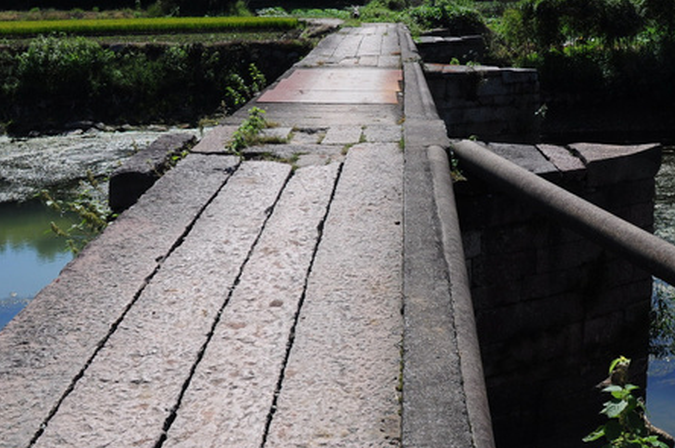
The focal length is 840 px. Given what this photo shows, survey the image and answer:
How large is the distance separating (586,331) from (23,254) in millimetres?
8659

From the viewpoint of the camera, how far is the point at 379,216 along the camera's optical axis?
148 inches

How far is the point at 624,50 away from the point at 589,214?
71.8 ft

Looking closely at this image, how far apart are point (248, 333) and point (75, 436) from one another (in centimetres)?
67

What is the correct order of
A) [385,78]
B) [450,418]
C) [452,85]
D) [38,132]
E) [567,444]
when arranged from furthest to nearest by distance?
[38,132]
[452,85]
[385,78]
[567,444]
[450,418]

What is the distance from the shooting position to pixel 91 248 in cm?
344

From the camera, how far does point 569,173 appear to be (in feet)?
17.1

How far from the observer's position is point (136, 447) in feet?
7.04

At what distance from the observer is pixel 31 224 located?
13264mm

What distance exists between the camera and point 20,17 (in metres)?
33.8

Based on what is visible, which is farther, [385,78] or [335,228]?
[385,78]

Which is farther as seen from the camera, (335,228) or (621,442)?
(335,228)

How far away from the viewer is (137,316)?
2852mm

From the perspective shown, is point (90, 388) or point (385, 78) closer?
point (90, 388)

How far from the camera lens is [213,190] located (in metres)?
4.23

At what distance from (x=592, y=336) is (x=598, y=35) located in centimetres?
1967

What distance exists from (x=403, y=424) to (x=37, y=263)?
10147mm

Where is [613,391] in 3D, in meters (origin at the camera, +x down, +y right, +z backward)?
(0.48, 0.80, -2.41)

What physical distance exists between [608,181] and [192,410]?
4.04 meters

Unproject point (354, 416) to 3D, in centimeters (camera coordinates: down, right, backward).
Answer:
(50, 5, -224)

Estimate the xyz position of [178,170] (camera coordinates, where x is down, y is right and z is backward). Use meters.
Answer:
(-0.29, -0.85, -4.58)

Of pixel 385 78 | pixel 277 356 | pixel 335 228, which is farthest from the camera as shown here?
pixel 385 78

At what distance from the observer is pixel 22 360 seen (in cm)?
257
